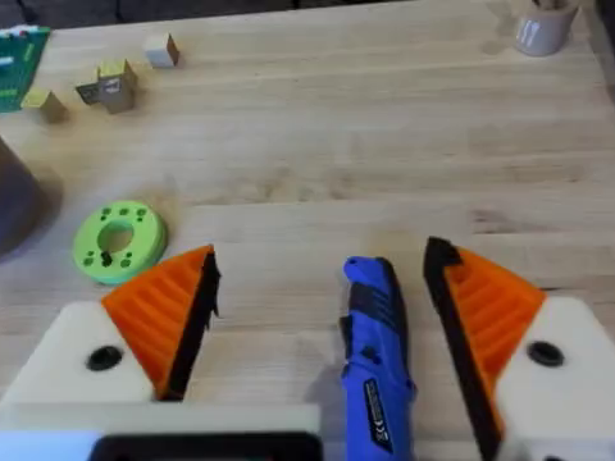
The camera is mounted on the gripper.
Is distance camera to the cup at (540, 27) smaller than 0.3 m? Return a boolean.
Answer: false
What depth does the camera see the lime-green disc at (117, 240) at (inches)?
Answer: Approximately 19.2 in.
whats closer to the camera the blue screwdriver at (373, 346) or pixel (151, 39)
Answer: I'd say the blue screwdriver at (373, 346).
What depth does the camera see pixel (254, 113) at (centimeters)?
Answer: It's about 55.8 cm away.
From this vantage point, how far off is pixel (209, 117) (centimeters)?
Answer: 56.4 cm or so.
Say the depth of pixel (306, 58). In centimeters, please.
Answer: 59.4 cm, roughly.
